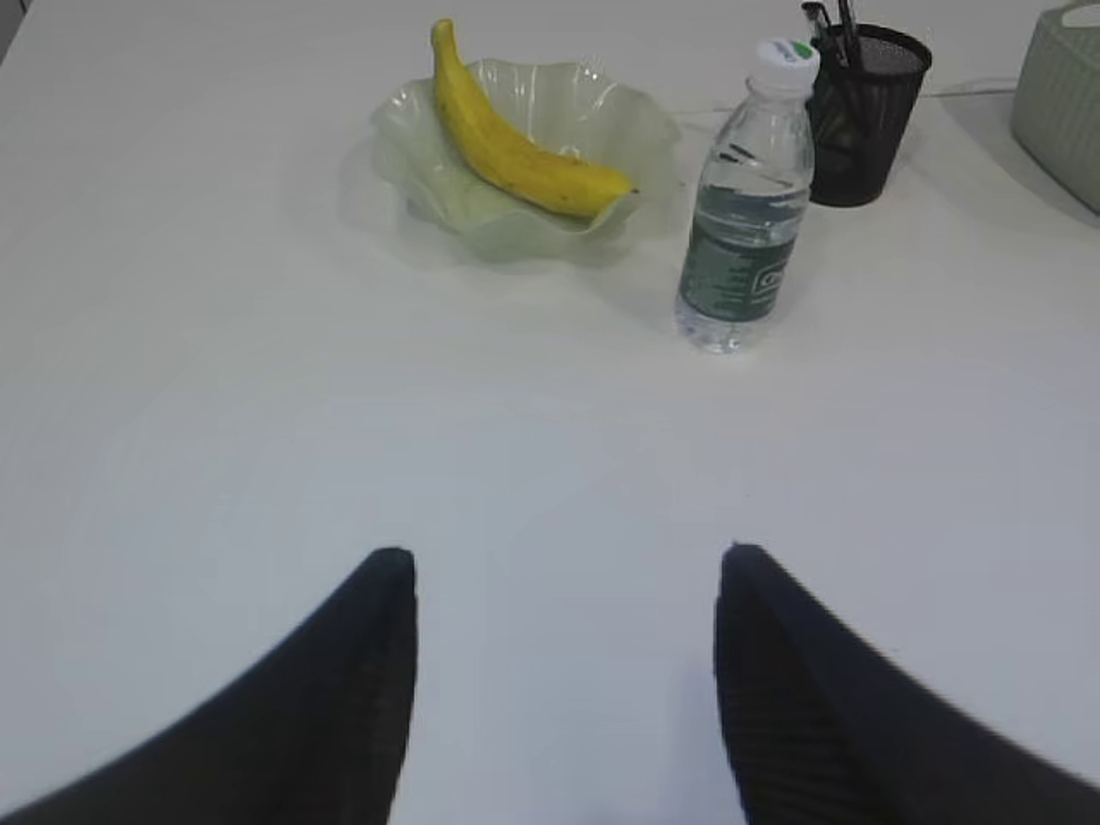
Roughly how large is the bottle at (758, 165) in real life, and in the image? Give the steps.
True size ≈ 17.9 cm
Endpoints: (721, 353), (784, 40)
Apparent size = √((784 − 721)² + (353 − 40)²) = 319 px
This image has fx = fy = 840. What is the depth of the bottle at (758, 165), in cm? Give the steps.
Depth = focal length × true size / apparent size = 840 × 17.9 / 319 = 47.1 cm
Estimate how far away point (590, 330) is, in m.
0.53
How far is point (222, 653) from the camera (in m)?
0.37
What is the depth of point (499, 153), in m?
0.61
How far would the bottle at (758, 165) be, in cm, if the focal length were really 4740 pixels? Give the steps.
Depth = focal length × true size / apparent size = 4740 × 17.9 / 319 = 266.0 cm
